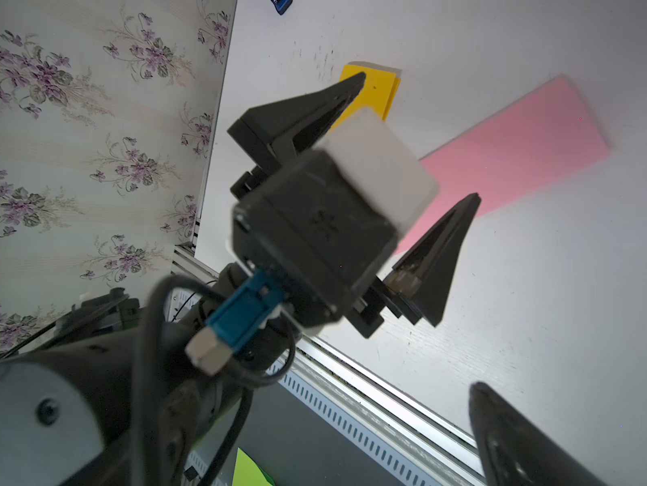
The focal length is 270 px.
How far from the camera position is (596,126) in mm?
307

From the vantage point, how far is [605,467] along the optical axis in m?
0.312

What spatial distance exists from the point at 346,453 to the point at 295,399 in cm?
12.7

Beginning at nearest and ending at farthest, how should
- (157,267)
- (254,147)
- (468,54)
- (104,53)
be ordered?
(254,147) → (468,54) → (104,53) → (157,267)

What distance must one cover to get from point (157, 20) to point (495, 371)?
0.864m

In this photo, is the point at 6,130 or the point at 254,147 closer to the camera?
the point at 254,147

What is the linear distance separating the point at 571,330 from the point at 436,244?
30.8 centimetres

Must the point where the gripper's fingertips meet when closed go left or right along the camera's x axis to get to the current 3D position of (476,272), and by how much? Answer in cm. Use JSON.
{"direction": "right", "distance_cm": 21.1}

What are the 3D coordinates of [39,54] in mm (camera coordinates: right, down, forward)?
(-479, -297, 466)

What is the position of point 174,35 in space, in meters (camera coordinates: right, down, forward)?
(-0.332, -0.434, 0.611)

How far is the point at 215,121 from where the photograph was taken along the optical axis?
2.408 ft

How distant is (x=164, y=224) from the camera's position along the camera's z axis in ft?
2.376

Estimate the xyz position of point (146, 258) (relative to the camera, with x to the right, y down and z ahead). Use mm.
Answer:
(-459, 37, 716)

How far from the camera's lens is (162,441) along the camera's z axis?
0.260 ft

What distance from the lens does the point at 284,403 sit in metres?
0.563

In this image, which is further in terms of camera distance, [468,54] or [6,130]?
[6,130]

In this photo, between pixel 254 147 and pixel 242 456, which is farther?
pixel 242 456

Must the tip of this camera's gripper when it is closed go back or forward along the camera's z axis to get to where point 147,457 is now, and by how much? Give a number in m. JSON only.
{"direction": "back", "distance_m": 0.022}

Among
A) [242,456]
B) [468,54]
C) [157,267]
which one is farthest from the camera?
[157,267]

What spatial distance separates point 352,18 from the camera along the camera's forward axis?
18.18 inches

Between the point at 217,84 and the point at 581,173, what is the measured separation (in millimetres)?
774

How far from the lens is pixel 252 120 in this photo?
135 millimetres

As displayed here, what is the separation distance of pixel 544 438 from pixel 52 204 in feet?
2.482

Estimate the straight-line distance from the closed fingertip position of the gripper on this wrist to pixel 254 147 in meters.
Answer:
0.113

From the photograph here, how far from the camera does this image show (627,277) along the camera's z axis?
0.297 meters

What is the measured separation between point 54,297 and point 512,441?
2.640ft

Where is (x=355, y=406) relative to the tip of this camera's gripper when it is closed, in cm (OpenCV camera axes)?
(5.5, 21.8, 38.5)
